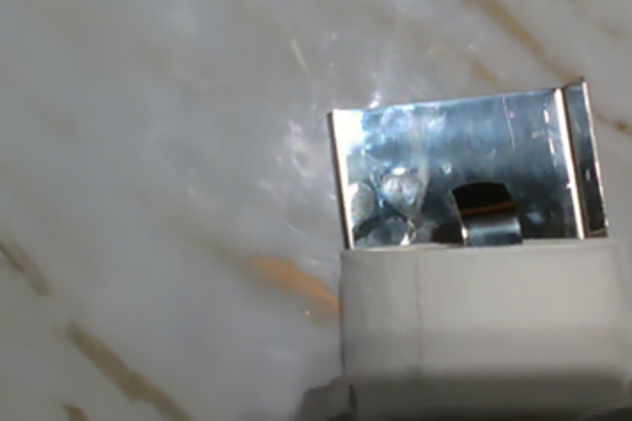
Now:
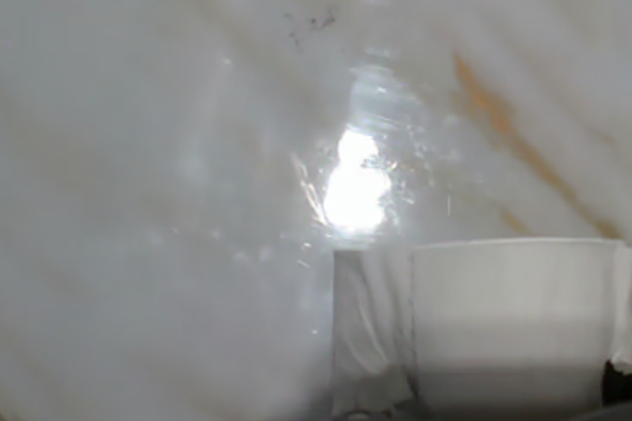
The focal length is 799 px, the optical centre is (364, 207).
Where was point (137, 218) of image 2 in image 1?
[130, 67]
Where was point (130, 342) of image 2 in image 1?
[124, 181]
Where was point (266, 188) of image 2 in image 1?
[252, 40]
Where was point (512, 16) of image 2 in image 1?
out of view
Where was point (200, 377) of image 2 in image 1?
[191, 214]
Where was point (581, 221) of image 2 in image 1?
[547, 74]
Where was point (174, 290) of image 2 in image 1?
[166, 134]
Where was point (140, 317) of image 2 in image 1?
[134, 158]
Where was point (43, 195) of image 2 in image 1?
[42, 45]
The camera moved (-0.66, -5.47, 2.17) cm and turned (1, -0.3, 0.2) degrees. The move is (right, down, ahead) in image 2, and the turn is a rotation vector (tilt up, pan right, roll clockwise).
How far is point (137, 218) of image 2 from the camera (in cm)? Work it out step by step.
In image 1: (130, 67)
Lens distortion: small
Without the rotation = (130, 67) rotated by (-1, 0.3, -0.2) degrees = (135, 82)
Shift in y = 82 - 218 = -136 px
Pixels from centre = 82 - 207 = -125 px
Depth = (focal length · move down - pixels from centre · move ahead) / shift = (799 · (-5.47) - (-125) · 2.17) / (-136) = (-4370.53 - (-271.25)) / (-136) = -4099.28 / (-136) = 30.1 cm
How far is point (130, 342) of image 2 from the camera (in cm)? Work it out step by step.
In image 1: (124, 181)
Lens distortion: small
Without the rotation = (124, 181) rotated by (-1, 0.3, -0.2) degrees = (129, 196)
Shift in y = 196 - 342 = -146 px
Pixels from centre = 196 - 207 = -11 px
Depth = (focal length · move down - pixels from centre · move ahead) / shift = (799 · (-5.47) - (-11) · 2.17) / (-146) = (-4370.53 - (-23.87)) / (-146) = -4346.66 / (-146) = 29.8 cm
